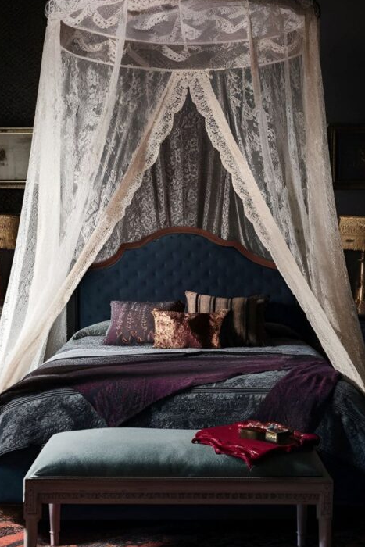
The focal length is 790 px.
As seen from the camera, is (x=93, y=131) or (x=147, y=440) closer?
(x=147, y=440)

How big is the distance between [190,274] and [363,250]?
3.82ft

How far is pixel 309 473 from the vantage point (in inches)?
114

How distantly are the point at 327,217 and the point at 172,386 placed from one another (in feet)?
3.50

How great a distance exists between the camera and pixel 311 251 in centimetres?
372

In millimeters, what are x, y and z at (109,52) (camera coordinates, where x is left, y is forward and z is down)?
(368, 3960, -1117)

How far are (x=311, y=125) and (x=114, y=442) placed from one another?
1.78 meters

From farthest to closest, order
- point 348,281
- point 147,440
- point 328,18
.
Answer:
point 328,18
point 348,281
point 147,440

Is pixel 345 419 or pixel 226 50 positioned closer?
pixel 345 419

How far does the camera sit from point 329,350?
12.4 ft

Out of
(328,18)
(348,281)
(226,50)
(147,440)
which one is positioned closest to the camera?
(147,440)

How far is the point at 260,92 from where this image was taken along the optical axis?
147 inches

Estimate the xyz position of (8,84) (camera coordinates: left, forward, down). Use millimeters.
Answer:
(1225, 5509, -1331)

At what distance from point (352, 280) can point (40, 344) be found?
2523mm

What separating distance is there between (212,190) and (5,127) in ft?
4.96

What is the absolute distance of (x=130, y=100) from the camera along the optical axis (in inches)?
175

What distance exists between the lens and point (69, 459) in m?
2.94

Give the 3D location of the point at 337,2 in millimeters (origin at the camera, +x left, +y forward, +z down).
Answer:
(-1085, 5460, -1896)

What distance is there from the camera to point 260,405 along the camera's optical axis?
3.57 meters

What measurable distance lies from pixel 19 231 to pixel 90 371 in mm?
739

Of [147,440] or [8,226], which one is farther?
[8,226]

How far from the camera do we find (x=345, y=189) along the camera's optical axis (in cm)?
548

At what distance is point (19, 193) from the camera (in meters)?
5.56
